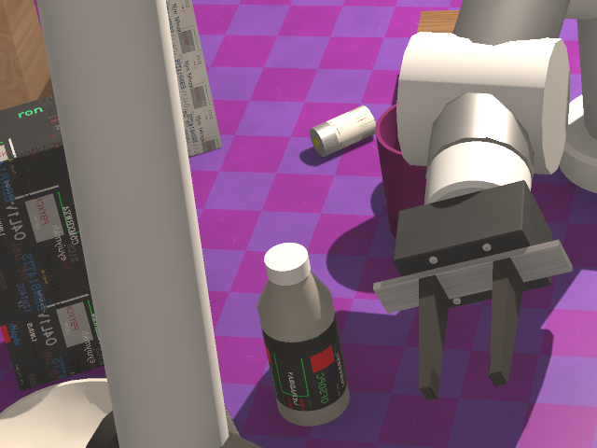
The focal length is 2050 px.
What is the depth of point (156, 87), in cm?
101.5
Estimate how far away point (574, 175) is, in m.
1.617
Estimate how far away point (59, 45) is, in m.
0.997
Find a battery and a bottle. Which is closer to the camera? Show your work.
Battery: pixel (342, 131), depth ≈ 169.2 cm
Bottle: pixel (301, 339), depth ≈ 140.7 cm
Depths: 140.7 < 169.2
Closer: bottle
